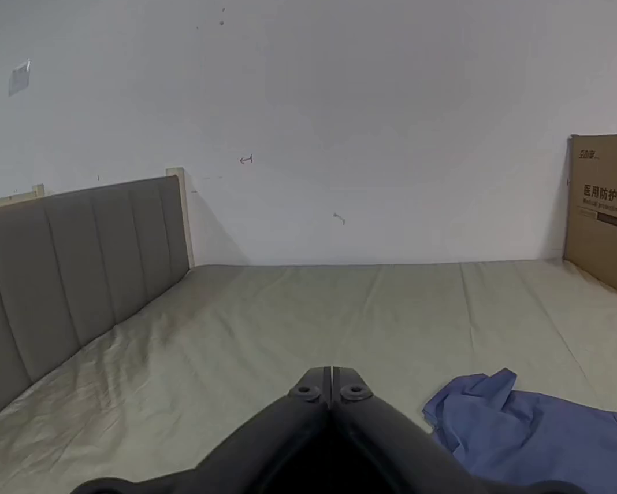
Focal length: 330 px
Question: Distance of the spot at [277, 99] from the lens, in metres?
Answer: 1.062 metres.

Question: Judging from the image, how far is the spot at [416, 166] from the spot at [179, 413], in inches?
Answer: 39.1 inches.

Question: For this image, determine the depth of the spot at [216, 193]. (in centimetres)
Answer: 118.2 centimetres.

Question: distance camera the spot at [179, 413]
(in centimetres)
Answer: 45.7 centimetres.

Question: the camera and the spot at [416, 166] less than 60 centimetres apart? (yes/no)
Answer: No.

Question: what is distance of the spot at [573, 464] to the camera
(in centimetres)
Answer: 26.3 centimetres.

